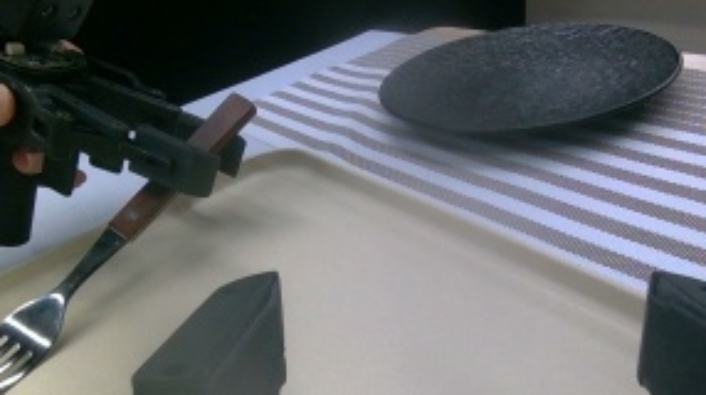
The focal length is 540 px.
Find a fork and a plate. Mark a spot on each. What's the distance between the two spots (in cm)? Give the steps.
Fork: at (8, 354), depth ≈ 24.3 cm
Plate: at (551, 75), depth ≈ 39.9 cm
Difference across the image ≈ 34.1 cm
Depth difference = 39.9 − 24.3 = 15.6 cm
Total distance = √(difference across the image² + depth difference²) = √(34.1² + 15.6²) = 37.5 cm
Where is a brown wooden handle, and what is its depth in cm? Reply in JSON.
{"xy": [235, 112], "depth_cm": 28.0}
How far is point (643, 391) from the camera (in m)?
0.175
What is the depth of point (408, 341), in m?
0.212
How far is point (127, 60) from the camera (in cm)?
69.9
